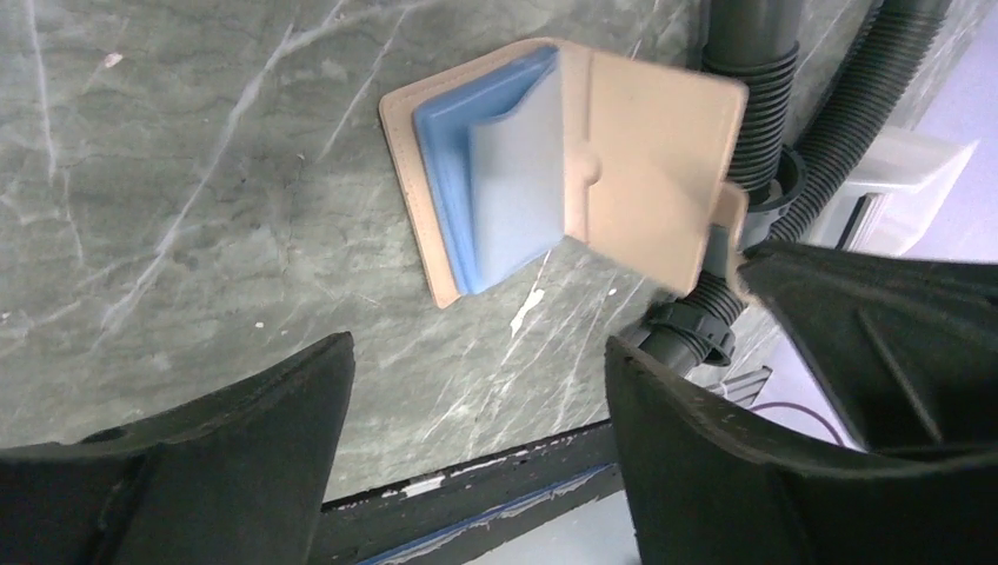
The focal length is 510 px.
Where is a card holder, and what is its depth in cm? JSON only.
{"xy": [559, 140], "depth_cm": 22.7}
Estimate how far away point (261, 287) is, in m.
0.189
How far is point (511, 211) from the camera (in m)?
0.229
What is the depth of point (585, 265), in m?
0.317
